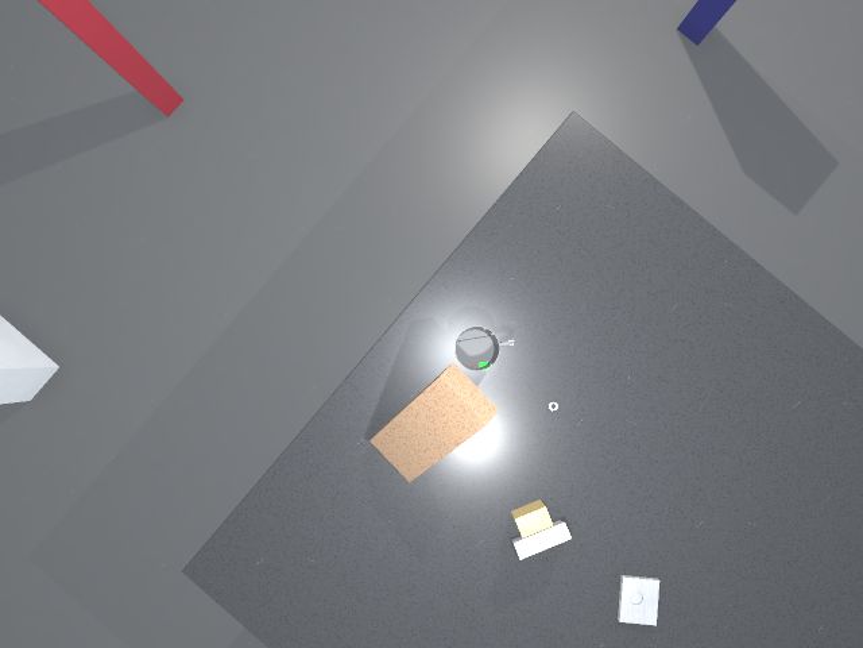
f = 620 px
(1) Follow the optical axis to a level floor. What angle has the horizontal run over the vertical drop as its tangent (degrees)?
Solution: ~3 degrees
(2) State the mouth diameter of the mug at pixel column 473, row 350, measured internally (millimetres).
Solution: ~80 millimetres
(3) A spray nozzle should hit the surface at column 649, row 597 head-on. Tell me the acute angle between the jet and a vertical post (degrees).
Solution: ~2 degrees
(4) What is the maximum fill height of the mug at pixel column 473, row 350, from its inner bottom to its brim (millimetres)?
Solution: ~73 millimetres
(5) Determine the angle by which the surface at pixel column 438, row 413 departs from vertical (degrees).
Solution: ~46 degrees
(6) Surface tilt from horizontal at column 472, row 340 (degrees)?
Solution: ~0 degrees
